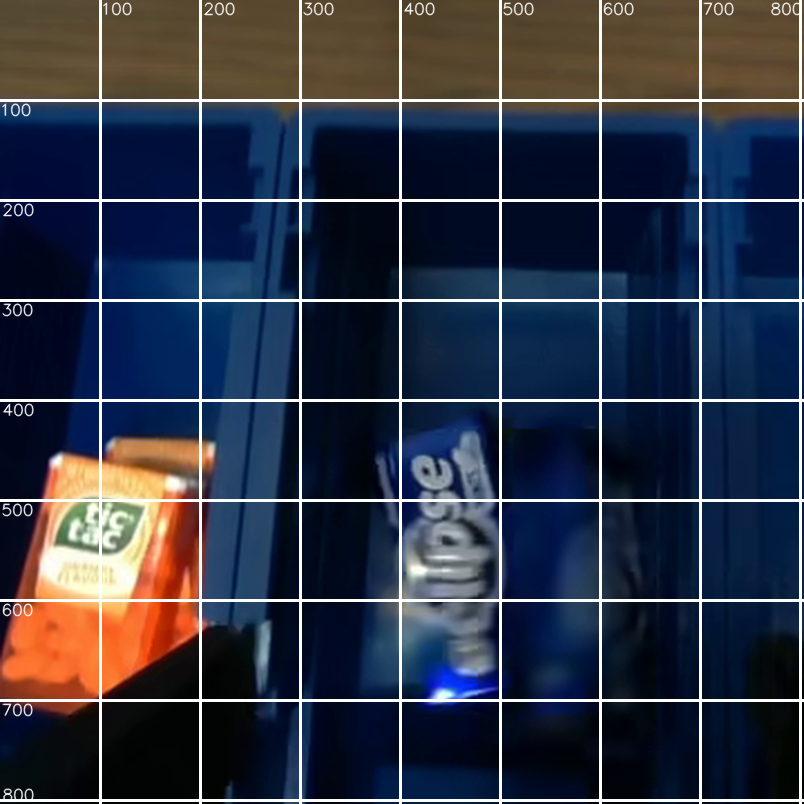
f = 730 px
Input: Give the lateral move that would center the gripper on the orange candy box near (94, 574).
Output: Left 105 millimetres
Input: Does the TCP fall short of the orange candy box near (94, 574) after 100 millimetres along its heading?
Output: Nope
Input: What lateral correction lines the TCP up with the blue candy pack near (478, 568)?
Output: Left 10 millimetres
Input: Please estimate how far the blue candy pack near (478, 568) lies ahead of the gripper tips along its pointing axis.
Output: 76 millimetres
